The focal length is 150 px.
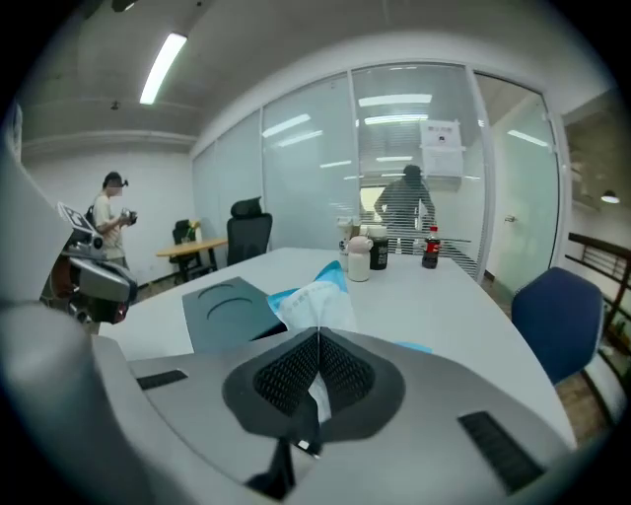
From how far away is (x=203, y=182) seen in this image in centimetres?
229.7

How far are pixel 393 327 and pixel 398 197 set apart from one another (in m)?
1.089

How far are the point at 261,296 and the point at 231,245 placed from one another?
124.4 cm

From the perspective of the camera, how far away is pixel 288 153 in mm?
1366

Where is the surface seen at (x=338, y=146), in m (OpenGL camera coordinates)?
(0.172, 0.943, -1.129)

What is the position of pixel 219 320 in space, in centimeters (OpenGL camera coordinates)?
(-15.6, -10.3, -19.6)

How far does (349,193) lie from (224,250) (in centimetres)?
223.4

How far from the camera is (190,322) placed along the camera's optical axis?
18.2 cm

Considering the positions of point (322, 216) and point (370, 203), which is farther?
point (322, 216)

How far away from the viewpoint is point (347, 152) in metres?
1.112

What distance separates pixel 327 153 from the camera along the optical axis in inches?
46.84

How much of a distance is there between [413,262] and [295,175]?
133.9 centimetres

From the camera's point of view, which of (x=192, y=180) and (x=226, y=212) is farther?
(x=192, y=180)

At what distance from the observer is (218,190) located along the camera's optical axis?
2.085m

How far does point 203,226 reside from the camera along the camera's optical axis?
2595 millimetres

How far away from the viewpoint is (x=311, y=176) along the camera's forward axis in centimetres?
132.0

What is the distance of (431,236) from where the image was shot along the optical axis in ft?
1.554

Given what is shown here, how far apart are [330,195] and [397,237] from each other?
678 millimetres

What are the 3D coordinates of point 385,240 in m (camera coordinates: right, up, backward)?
(0.238, 0.051, -0.510)

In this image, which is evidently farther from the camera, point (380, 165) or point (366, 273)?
point (380, 165)

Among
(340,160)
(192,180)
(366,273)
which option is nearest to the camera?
(366,273)

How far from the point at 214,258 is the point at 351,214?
5.715ft

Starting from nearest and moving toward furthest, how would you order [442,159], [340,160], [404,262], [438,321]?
[438,321], [404,262], [442,159], [340,160]
